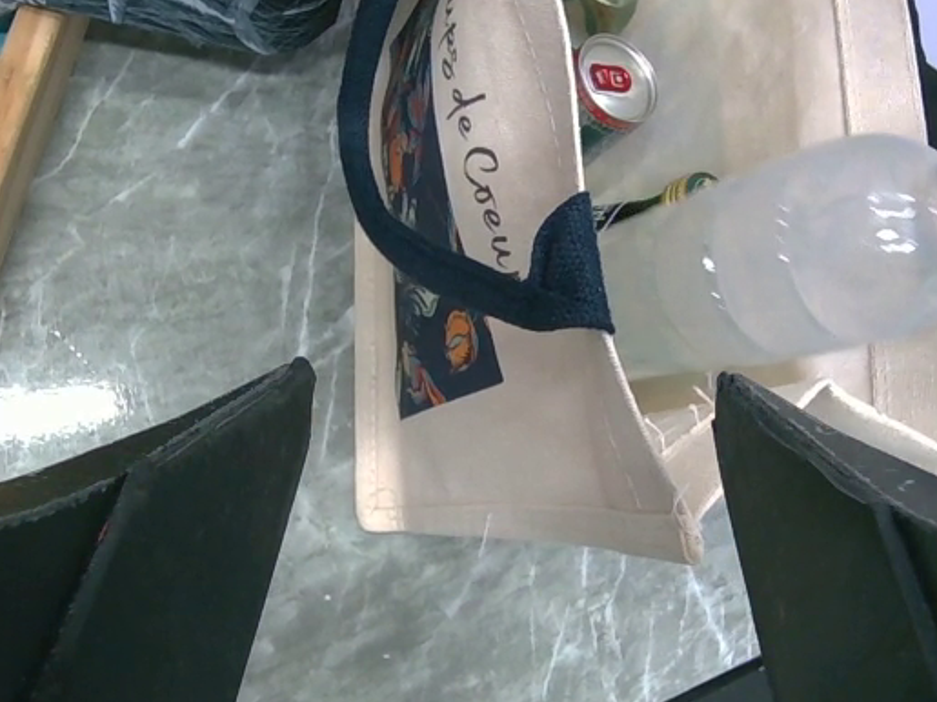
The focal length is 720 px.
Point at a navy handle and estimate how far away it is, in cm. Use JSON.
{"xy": [561, 295], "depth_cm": 18.0}
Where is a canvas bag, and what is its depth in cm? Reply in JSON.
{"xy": [503, 426], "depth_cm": 26.6}
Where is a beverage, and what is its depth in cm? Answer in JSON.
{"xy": [806, 257], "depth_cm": 20.4}
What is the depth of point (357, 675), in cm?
36.0
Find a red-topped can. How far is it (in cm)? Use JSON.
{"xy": [612, 71], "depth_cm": 37.1}
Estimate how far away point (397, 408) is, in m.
0.380
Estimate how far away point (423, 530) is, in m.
0.349
